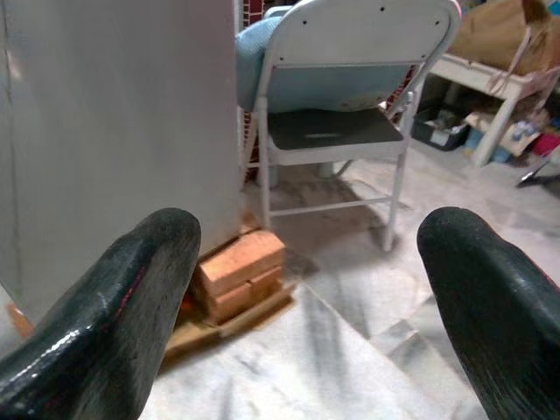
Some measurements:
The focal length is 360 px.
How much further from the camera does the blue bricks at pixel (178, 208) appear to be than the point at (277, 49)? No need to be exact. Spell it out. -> Not in the image
Locate any bricks with one point. -> (236, 263)
